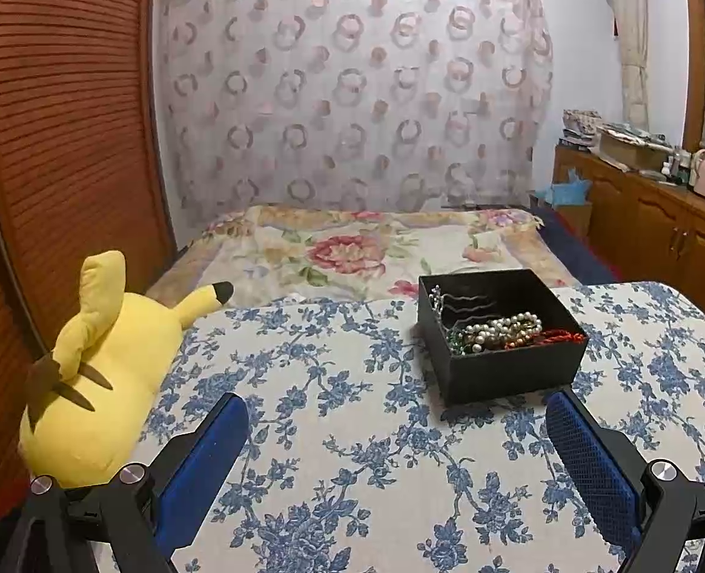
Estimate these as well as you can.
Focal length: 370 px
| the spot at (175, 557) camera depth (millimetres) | 183 |
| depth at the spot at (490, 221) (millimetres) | 1383 |
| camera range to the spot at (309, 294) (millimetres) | 987 |
